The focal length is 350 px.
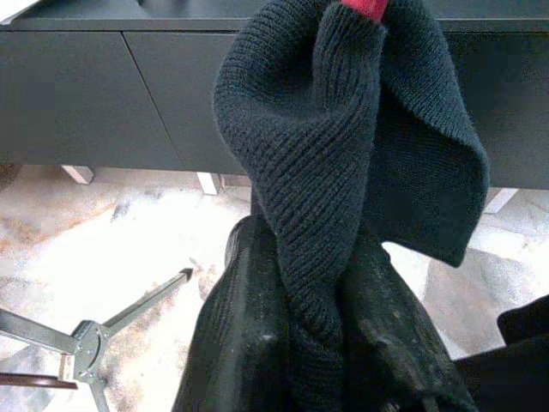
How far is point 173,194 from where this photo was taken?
979 millimetres

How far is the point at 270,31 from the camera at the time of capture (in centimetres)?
7.2

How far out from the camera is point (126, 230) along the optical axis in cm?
94.2

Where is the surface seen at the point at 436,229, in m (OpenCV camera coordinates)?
(0.051, 0.008, 0.112)

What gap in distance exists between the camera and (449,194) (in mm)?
105

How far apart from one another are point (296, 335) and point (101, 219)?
3.382ft

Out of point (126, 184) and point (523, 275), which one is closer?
point (523, 275)

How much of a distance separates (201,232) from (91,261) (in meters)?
0.298

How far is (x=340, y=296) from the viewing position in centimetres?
6.4

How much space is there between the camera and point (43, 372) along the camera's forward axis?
2.542ft

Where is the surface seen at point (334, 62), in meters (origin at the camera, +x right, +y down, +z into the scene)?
(0.010, -0.025, 0.061)

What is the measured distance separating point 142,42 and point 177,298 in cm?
57.2

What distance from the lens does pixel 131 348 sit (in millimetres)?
787

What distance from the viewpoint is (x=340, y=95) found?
2.39 inches

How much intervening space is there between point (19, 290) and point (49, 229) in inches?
6.83

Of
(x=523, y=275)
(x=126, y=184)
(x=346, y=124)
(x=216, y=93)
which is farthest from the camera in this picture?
(x=126, y=184)

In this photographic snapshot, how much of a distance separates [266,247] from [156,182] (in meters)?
1.002

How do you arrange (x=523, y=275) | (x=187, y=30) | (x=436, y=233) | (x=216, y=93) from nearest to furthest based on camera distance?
(x=216, y=93)
(x=436, y=233)
(x=187, y=30)
(x=523, y=275)

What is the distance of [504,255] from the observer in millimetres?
837

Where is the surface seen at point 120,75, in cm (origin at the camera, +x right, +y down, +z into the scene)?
(-24.7, -20.3, 54.7)

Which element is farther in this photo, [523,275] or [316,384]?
[523,275]

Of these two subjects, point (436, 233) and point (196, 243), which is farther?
point (196, 243)
